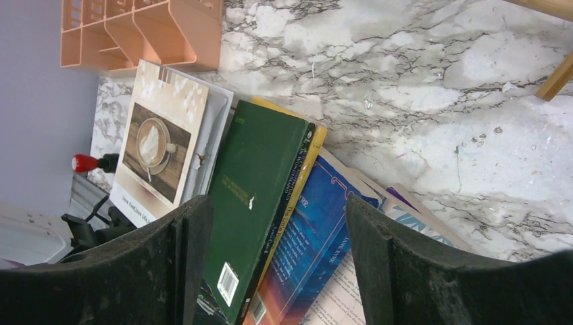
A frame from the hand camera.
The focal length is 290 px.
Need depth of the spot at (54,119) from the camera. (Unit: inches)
25.5 inches

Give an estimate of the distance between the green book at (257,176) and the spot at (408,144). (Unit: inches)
6.2 inches

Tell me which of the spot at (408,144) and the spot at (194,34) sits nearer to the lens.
The spot at (408,144)

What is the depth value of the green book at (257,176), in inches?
12.1 inches

